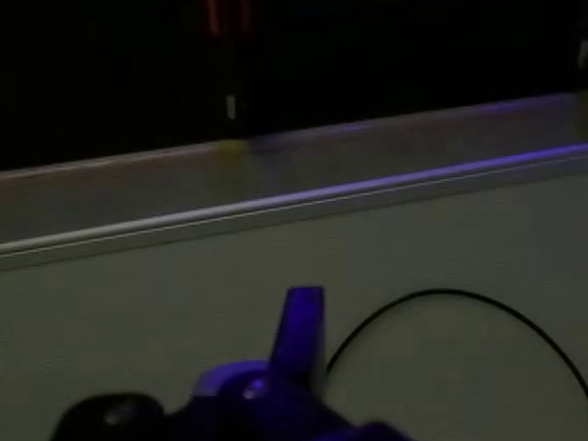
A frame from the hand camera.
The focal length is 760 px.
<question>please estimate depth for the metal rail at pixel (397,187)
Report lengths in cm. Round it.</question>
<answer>54 cm</answer>
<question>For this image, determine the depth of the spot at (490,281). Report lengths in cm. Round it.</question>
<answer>54 cm</answer>
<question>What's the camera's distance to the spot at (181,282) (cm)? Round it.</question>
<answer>58 cm</answer>
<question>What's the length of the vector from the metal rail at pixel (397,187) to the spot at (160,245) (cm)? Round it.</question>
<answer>18 cm</answer>
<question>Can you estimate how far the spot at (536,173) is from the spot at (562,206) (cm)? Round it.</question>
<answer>3 cm</answer>
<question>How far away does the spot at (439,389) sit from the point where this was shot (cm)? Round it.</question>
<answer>55 cm</answer>
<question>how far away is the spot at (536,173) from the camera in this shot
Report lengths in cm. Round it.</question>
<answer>52 cm</answer>
